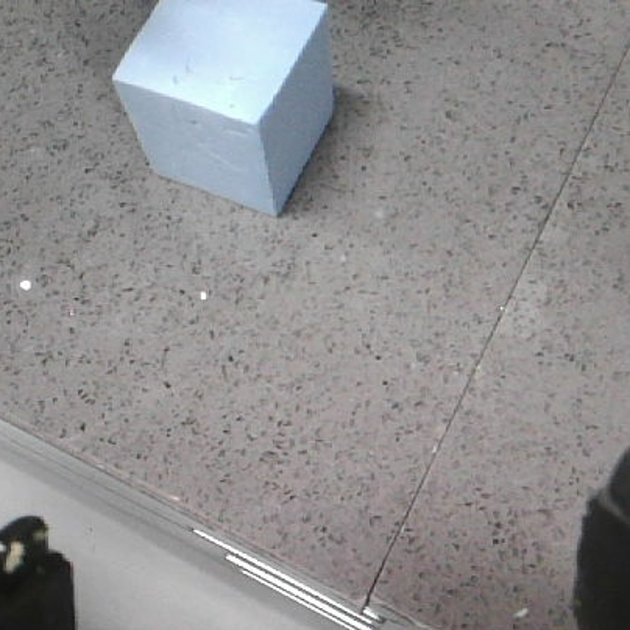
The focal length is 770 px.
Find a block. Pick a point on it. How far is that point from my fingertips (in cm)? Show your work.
Where the fingertips would meet: at (321, 567), depth ≈ 11.7 cm
Block: at (222, 81), depth ≈ 27.2 cm
Ahead = object depth - fingertip depth = 27.2 - 11.7 = 15.5 cm
Right of the fingertips ≈ -3.1 cm
Down from the fingertips ≈ -12.9 cm
Straight-line distance = √(ahead² + right² + down²) = √(15.5² + (-3.1)² + (-12.9)²) = 20.4 cm
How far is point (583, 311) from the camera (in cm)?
29.3
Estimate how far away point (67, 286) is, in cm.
31.2
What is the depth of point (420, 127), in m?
0.331
